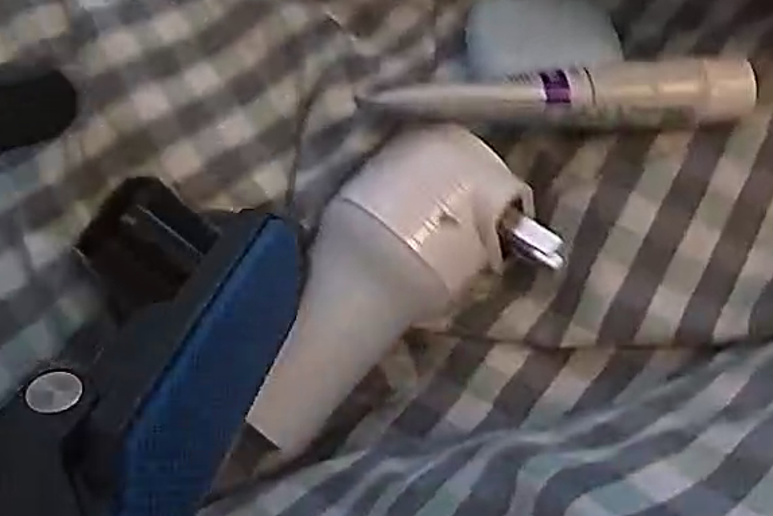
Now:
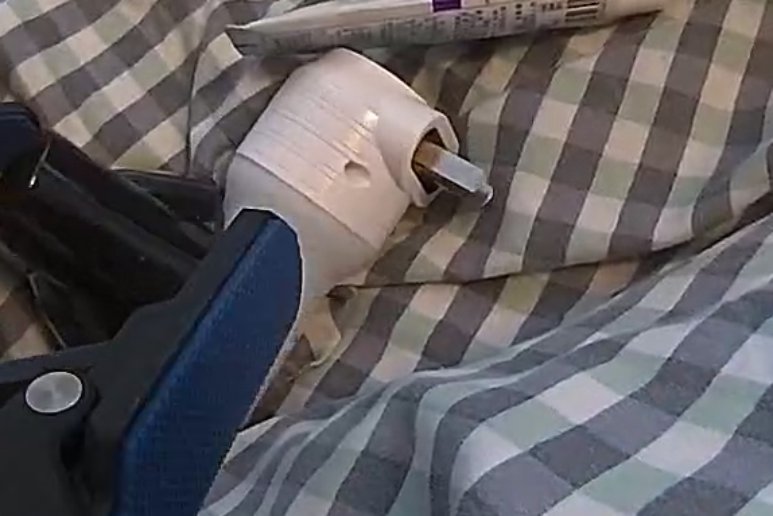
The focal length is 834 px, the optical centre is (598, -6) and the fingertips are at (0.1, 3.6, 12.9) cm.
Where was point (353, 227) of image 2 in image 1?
[441, 276]
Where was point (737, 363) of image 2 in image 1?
out of view
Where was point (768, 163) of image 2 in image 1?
out of view
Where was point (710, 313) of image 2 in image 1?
[764, 416]
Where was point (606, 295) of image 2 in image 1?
[665, 374]
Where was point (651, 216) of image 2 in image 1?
[713, 311]
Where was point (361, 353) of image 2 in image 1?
[437, 396]
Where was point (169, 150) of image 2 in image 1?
[274, 189]
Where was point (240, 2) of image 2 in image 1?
[353, 57]
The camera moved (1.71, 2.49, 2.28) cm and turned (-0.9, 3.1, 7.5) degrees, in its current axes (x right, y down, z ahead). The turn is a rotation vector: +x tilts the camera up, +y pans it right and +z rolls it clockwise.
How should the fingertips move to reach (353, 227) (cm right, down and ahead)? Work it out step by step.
Match in image 1: (441, 276)
Lens distortion: too large to triangulate
Depth by eye ≈ 17.6 cm
Right of the camera ≈ -5.5 cm
Down from the camera ≈ 5.2 cm
Offset = (right, down, depth) - fingertips = (-5.5, 5.2, 17.6) - (0.1, 3.6, 12.9) = (-5.6, 1.6, 4.7) cm
If I closed now, would that point be between the fingertips? no
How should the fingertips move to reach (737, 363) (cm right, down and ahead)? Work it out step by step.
Match in image 1: out of view, so can't triangulate
Depth by eye ≈ 11.4 cm
Right of the camera ≈ 2.1 cm
Down from the camera ≈ 5.5 cm
Offset = (right, down, depth) - fingertips = (2.1, 5.5, 11.4) - (0.1, 3.6, 12.9) = (2.0, 1.9, -1.5) cm
If I closed now, would that point be between the fingertips? maybe
